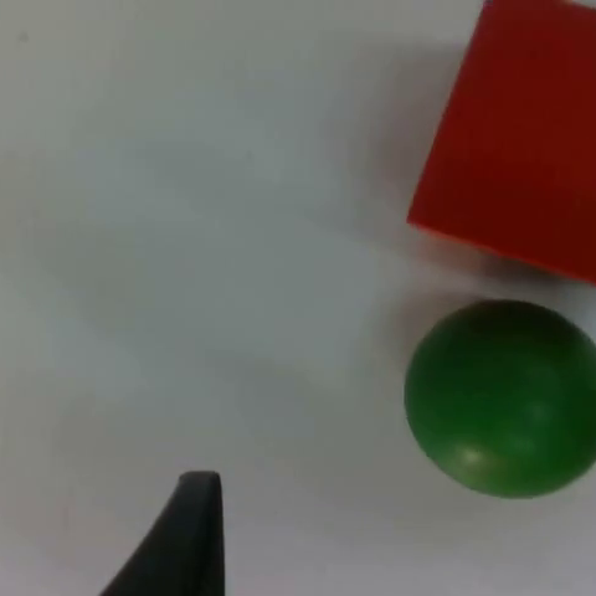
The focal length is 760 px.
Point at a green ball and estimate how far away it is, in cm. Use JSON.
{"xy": [509, 399], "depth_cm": 16.0}
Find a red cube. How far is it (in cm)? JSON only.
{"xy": [532, 135], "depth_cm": 15.0}
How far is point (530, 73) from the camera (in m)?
0.15
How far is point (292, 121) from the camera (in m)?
0.21
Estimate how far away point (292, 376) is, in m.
0.21
